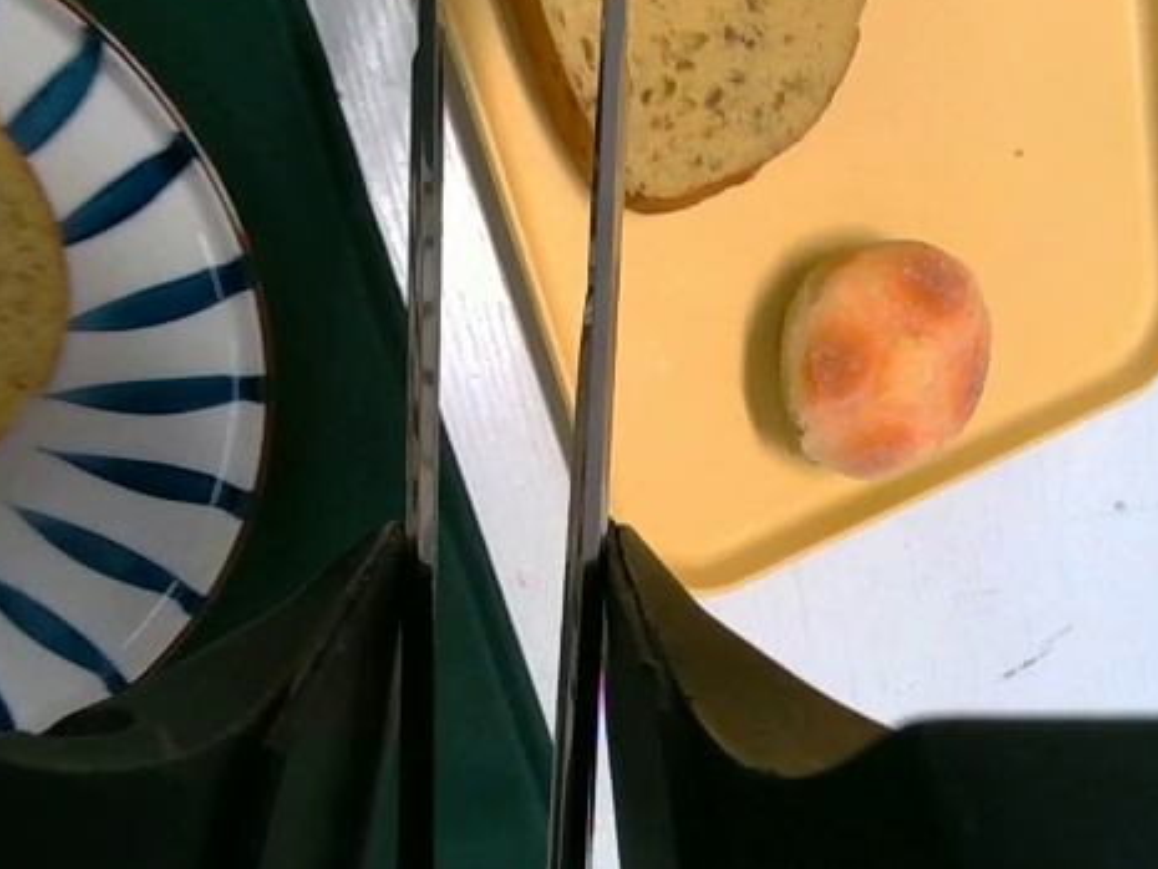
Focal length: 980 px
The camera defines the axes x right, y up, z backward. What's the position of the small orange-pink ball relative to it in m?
(0.091, 0.021, -0.261)
